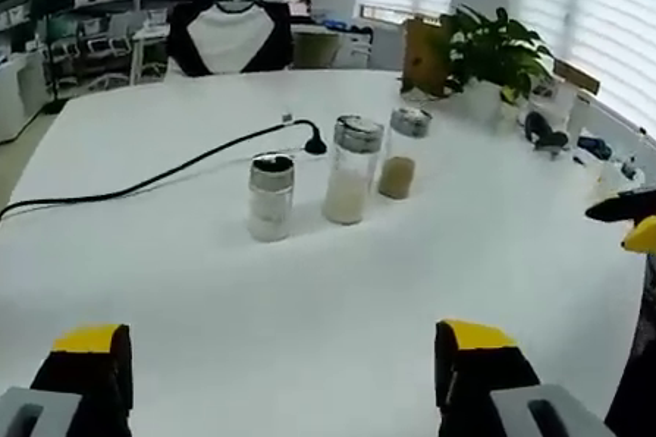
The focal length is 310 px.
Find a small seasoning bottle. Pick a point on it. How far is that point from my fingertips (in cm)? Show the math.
Where the fingertips would meet: at (279, 311), depth ≈ 12.4 cm
Small seasoning bottle: at (270, 169), depth ≈ 29.6 cm
Forward = object depth - fingertip depth = 29.6 - 12.4 = 17.2 cm
Right of the fingertips ≈ -1.2 cm
Down from the fingertips ≈ -7.3 cm
Distance = √(forward² + right² + down²) = √(17.2² + (-1.2)² + (-7.3)²) = 18.7 cm
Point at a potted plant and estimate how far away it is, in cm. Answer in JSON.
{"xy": [492, 56], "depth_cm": 68.0}
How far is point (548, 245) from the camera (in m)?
0.343
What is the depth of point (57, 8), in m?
2.162
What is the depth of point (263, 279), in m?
0.295
